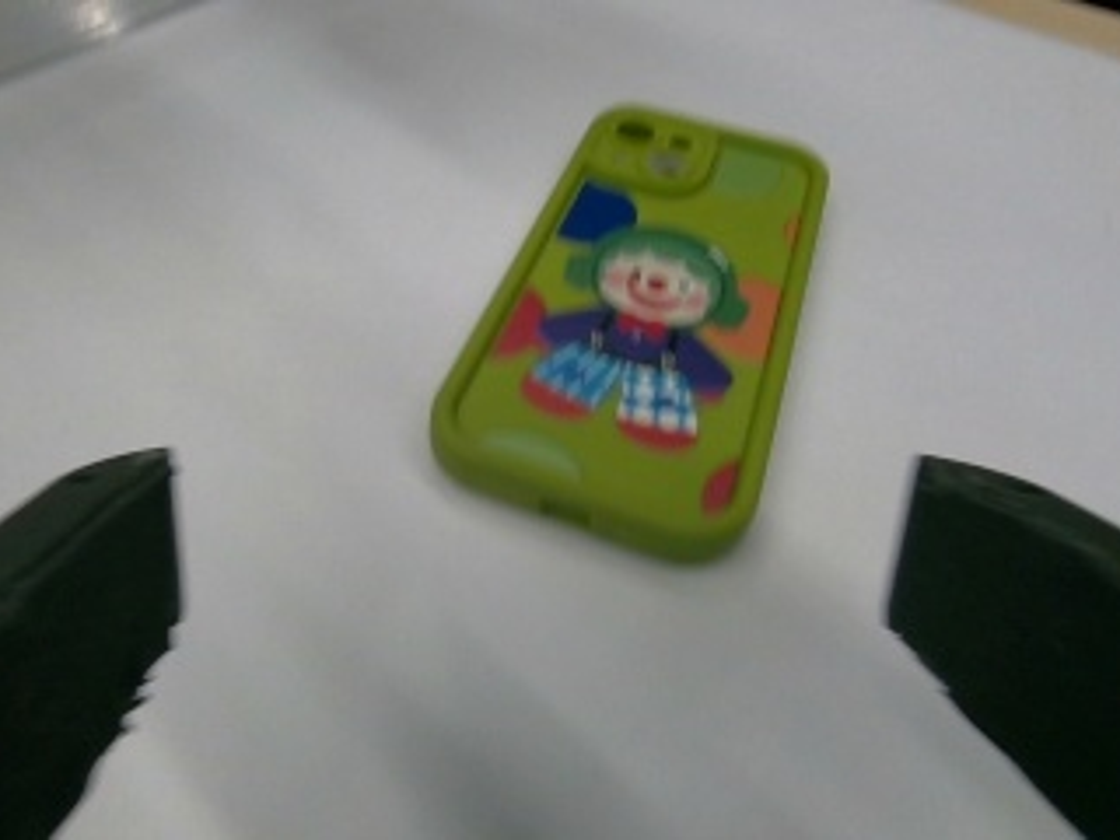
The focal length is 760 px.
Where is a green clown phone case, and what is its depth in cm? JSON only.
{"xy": [603, 411], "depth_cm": 17.9}
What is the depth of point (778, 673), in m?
0.152
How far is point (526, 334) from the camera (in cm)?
19.4
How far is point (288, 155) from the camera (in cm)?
25.8
